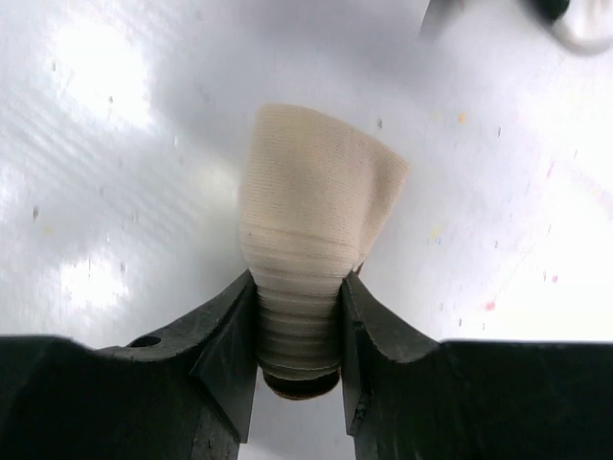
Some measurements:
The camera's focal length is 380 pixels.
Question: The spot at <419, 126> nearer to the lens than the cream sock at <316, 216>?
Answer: no

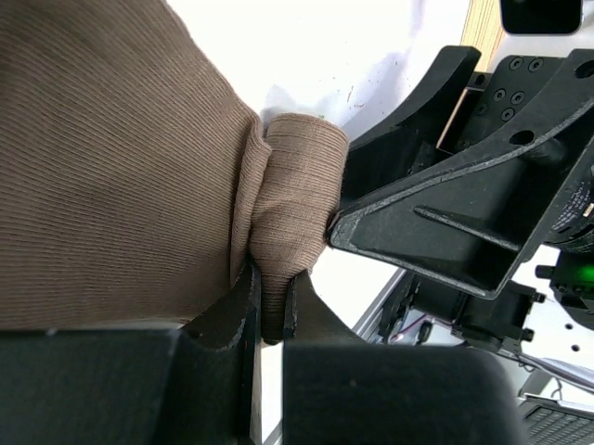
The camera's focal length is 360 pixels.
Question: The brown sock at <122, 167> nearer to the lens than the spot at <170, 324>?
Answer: yes

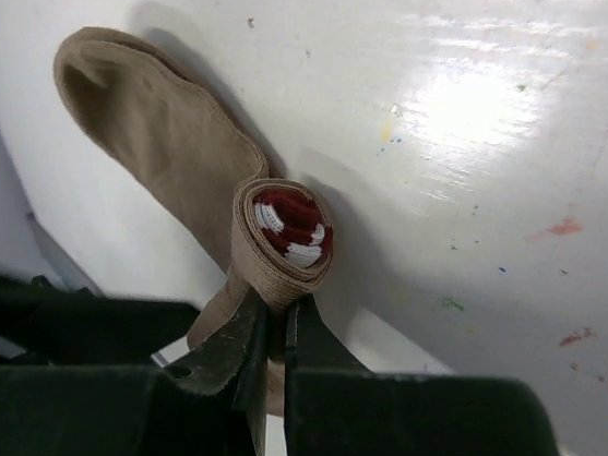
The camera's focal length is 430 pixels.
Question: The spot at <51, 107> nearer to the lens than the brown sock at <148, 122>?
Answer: no

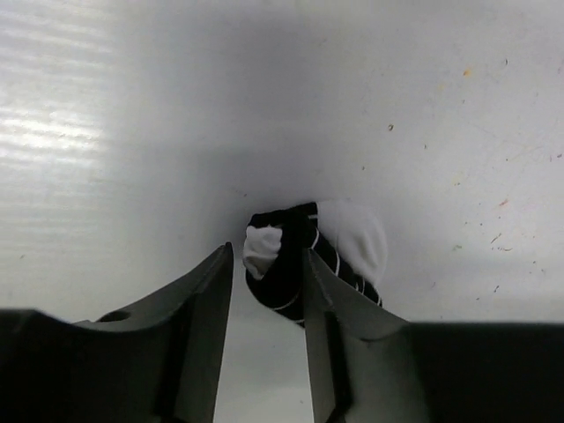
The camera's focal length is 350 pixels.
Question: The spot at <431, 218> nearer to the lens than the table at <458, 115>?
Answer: no

